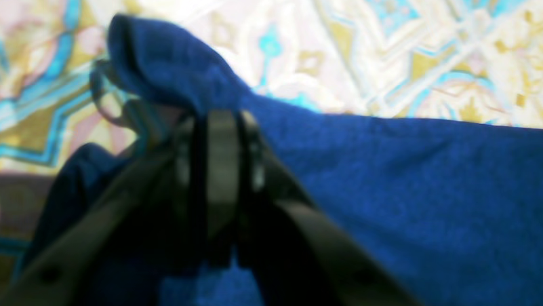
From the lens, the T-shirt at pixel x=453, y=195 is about 19.2 cm away.
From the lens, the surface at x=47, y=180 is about 12.4 cm away.
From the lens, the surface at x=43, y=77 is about 12.7 cm away.
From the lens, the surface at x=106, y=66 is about 13.7 cm away.
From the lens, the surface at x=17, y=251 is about 11.8 cm away.
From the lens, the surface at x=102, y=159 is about 13.2 cm away.
